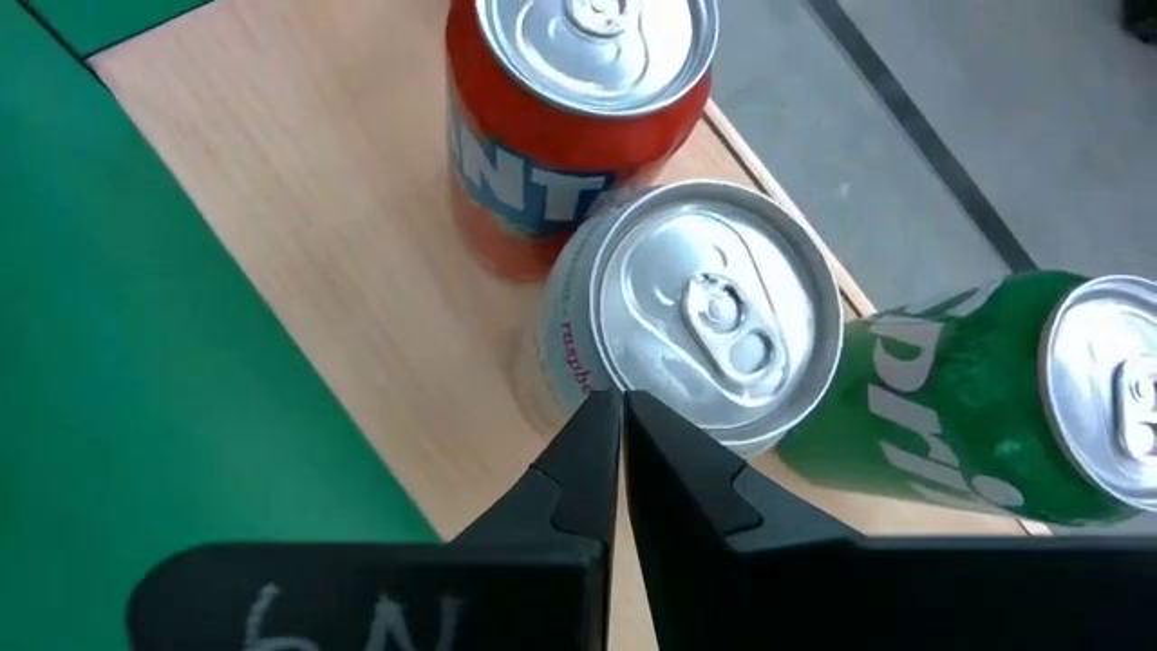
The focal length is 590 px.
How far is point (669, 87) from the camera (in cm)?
12.6
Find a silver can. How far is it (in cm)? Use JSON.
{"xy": [693, 313], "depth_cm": 11.8}
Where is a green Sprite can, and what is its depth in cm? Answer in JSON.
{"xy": [986, 413], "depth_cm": 14.0}
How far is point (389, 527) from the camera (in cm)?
25.3
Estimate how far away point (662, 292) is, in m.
0.119
